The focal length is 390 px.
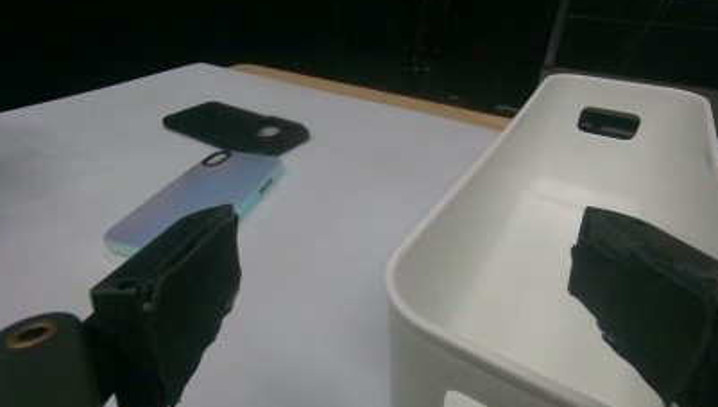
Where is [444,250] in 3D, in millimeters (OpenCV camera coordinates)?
(36, 19, 162)

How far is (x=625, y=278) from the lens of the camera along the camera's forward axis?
2.90 inches

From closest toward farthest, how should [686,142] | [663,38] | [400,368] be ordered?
[400,368] < [686,142] < [663,38]

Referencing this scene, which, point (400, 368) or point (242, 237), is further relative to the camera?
point (242, 237)

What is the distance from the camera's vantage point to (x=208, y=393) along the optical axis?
184 millimetres

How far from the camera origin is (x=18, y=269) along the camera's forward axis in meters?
0.254

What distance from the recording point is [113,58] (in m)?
1.087

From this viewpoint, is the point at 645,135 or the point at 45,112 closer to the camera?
the point at 645,135

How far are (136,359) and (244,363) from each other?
0.147 meters

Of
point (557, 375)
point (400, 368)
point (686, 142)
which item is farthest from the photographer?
point (686, 142)

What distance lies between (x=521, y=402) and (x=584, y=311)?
16.0 cm

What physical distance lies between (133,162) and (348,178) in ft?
0.687

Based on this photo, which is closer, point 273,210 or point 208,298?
point 208,298

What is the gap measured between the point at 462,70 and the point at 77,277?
77.26 inches

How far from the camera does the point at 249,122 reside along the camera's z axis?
0.431 meters

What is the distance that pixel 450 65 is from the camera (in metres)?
2.042

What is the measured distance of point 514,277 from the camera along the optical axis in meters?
0.246

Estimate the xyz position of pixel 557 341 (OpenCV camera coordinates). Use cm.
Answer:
(10.6, 7.4, 20.6)

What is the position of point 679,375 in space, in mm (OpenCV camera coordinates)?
(53, 28, 63)

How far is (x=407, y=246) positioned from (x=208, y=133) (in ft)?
1.133

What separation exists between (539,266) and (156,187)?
0.309 m

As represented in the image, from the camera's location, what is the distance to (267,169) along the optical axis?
1.129 feet

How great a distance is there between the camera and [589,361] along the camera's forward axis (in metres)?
0.195
